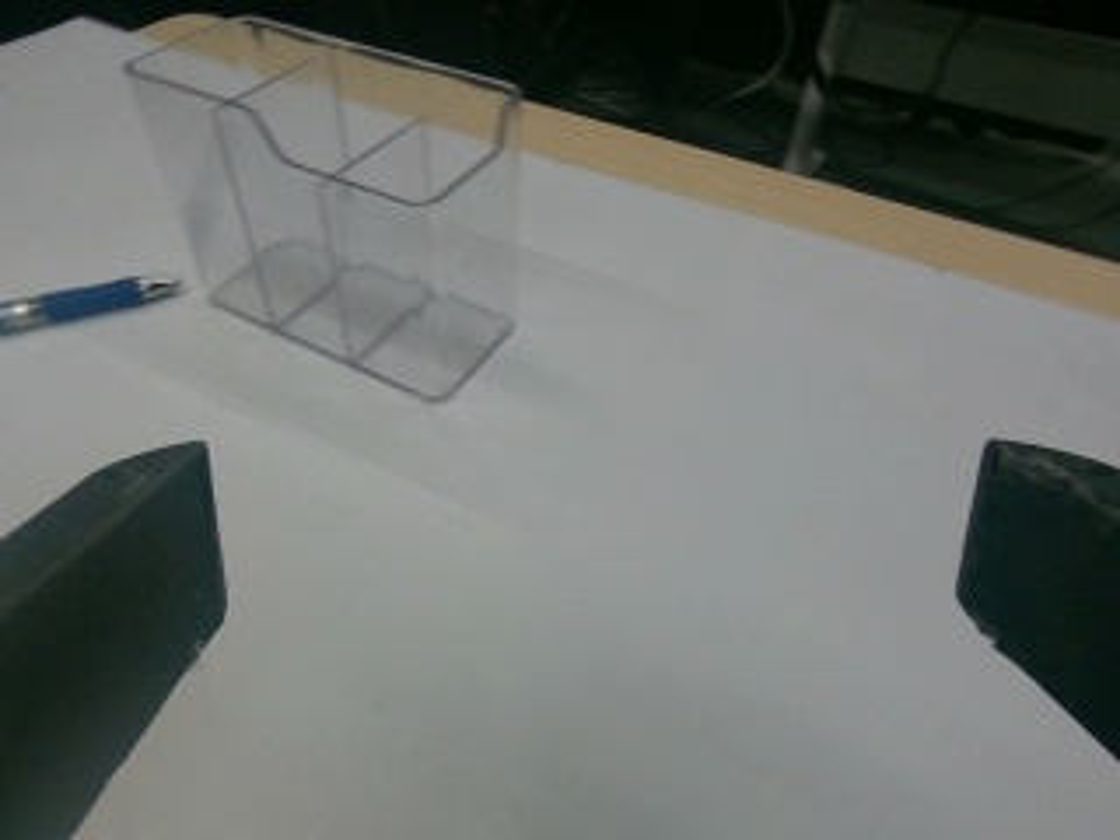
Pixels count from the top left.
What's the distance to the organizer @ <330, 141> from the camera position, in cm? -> about 30.0 cm
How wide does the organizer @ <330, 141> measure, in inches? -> about 5.3 in
